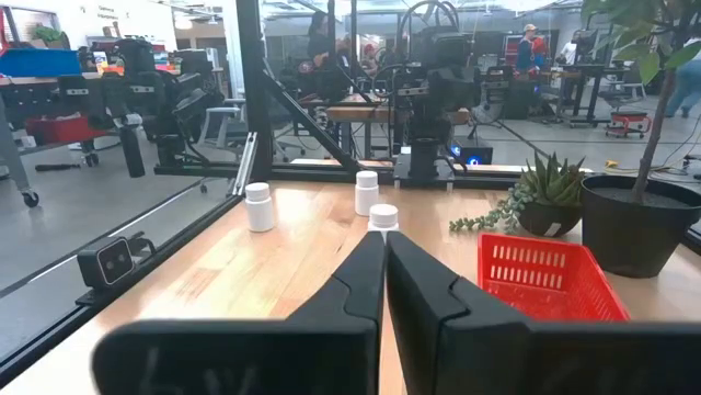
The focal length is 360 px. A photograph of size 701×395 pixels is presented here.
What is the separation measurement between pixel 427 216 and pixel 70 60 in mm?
2886

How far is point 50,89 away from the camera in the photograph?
2617 mm

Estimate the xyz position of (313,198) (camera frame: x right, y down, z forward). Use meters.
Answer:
(-0.071, 0.002, 0.701)

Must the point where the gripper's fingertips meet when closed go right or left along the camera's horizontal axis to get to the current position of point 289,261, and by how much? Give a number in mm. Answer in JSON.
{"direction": "left", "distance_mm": 91}

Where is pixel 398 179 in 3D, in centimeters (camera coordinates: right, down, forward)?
(10.0, -3.6, 73.9)

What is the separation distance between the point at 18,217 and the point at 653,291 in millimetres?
3226

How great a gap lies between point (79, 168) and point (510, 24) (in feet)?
14.483

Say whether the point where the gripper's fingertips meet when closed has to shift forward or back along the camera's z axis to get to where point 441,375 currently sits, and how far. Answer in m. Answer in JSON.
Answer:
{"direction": "back", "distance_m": 0.046}

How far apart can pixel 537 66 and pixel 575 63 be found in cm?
43.0

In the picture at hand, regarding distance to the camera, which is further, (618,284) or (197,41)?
(197,41)

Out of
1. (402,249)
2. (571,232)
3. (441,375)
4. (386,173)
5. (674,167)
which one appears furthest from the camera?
(674,167)

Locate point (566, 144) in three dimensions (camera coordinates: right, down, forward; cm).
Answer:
(218.8, -52.9, 356.1)

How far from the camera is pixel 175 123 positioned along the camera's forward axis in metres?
0.808

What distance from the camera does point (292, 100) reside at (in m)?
0.800

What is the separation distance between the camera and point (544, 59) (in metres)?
3.592

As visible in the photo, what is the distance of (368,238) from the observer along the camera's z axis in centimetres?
10.3

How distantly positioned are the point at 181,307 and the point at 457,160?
65.8cm

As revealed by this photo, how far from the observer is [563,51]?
357.9 cm

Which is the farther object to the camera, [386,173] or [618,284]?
[386,173]

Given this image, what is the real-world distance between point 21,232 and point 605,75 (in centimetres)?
519.7

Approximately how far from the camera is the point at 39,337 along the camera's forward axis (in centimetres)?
33.9

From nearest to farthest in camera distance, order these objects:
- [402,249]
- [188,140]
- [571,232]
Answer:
[402,249]
[571,232]
[188,140]

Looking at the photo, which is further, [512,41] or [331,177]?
[512,41]

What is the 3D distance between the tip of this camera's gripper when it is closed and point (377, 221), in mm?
341

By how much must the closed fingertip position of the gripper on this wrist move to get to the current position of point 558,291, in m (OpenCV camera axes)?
(0.222, 0.087, 0.286)

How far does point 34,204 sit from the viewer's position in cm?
256.4

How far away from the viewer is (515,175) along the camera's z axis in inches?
29.81
